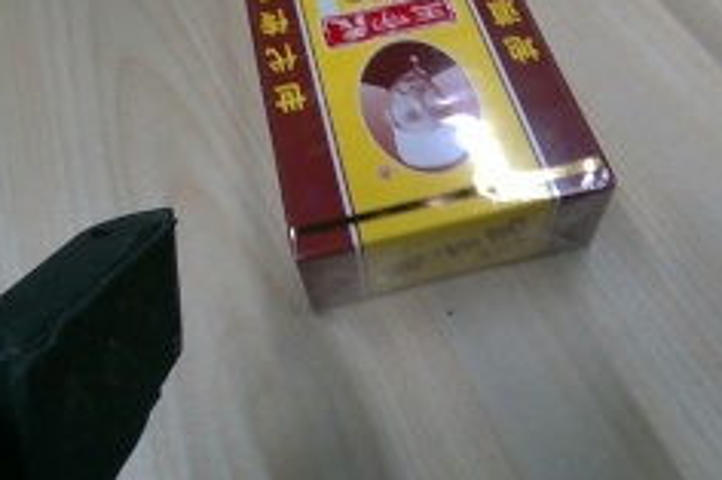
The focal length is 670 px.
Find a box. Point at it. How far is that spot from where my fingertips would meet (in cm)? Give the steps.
Where the fingertips would meet: pixel (445, 240), depth ~ 11.2 cm
Box: pixel (445, 175), depth ~ 11.7 cm
Ahead = object depth - fingertip depth = 11.7 - 11.2 = 0.5 cm
Right of the fingertips ~ 0.0 cm
Down from the fingertips ~ -1.1 cm
Straight-line distance = sqrt(ahead**2 + right**2 + down**2) = sqrt(0.5**2 + 0.0**2 + (-1.1)**2) = 1.2 cm
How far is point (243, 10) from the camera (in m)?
0.178
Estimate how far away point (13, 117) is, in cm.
16.4
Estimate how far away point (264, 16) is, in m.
0.139
